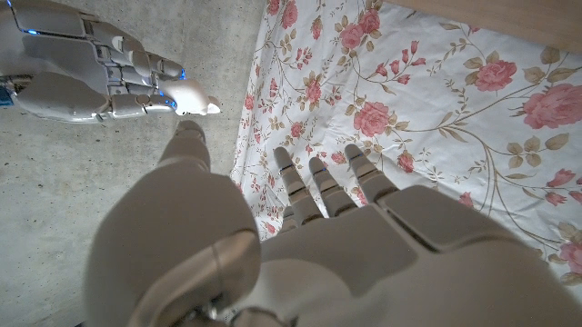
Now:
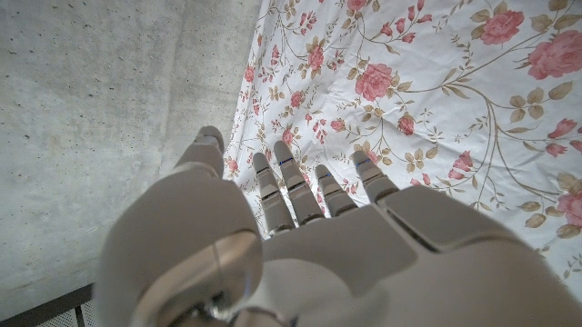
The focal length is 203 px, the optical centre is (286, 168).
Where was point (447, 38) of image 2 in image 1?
[442, 82]
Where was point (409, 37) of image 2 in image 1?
[404, 79]
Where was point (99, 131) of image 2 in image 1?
[107, 171]
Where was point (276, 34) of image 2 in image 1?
[274, 68]
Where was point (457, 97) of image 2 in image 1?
[455, 140]
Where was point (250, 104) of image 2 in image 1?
[251, 132]
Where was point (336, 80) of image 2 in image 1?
[335, 115]
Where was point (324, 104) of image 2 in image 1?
[323, 138]
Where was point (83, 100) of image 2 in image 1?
[91, 146]
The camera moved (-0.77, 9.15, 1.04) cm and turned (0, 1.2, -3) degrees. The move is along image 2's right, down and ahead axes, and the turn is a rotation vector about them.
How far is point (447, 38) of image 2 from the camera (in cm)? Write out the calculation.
Match in image 1: (442, 82)
Lens distortion: small, but non-square pixels can throw off triangulation
Estimated depth ≈ 38.8 cm
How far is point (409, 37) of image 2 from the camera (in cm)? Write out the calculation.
Match in image 1: (404, 79)
Lens distortion: small, but non-square pixels can throw off triangulation
Estimated depth ≈ 42.7 cm
